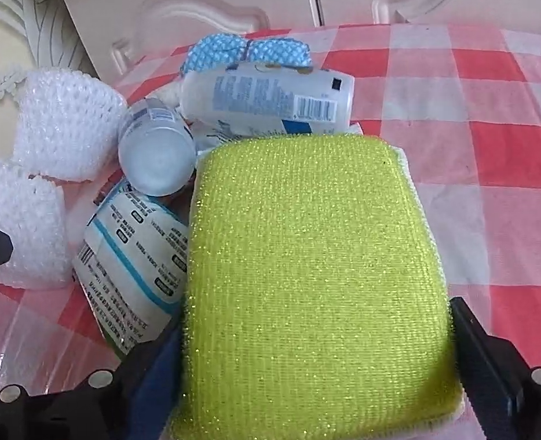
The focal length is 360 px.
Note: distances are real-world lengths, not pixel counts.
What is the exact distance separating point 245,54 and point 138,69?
25.3cm

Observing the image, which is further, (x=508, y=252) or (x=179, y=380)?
(x=508, y=252)

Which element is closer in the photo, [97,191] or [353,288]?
[353,288]

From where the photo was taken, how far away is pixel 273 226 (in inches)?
4.63

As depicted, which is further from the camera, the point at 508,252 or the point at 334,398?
the point at 508,252

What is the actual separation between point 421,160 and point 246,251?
0.385 feet

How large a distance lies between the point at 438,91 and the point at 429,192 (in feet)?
0.325

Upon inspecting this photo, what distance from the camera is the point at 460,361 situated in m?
0.086

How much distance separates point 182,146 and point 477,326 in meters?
0.146

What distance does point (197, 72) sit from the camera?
0.616ft

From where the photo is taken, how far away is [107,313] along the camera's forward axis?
0.477ft

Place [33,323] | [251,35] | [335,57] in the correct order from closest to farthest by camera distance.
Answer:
[33,323]
[335,57]
[251,35]

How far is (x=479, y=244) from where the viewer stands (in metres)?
0.136

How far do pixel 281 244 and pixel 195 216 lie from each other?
1.38 inches

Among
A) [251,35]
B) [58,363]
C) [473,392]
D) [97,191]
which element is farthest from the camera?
[251,35]

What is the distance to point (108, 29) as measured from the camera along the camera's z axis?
444 mm

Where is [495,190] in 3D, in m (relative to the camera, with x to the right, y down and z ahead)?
(0.111, -0.014, 0.150)

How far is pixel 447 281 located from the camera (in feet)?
0.429

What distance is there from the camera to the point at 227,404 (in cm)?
8.5

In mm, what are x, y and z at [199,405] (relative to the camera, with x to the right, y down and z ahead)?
(-21, 50, 85)

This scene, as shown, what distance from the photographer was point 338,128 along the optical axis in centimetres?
16.9

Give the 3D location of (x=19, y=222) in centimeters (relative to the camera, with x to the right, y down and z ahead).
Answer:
(-14.1, 0.3, 16.2)

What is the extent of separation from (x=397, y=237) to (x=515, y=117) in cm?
14.8
